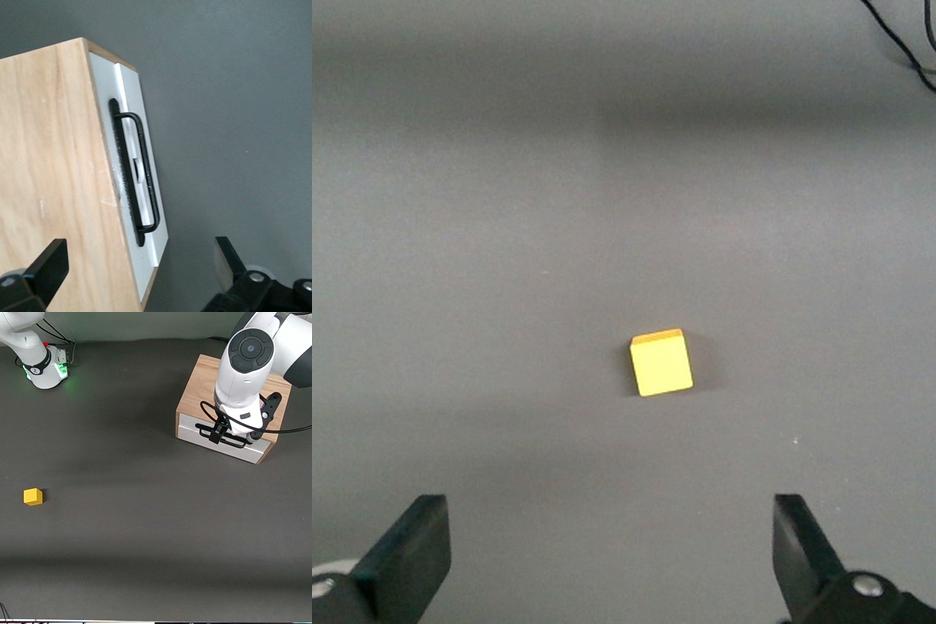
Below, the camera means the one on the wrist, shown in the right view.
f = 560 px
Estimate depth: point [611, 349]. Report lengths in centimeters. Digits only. 56.9
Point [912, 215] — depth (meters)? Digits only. 0.539
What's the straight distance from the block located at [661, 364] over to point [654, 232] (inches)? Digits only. 5.3
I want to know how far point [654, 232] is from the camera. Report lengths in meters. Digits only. 0.555
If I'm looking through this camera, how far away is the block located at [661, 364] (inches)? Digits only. 20.4
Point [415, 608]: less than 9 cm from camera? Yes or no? no
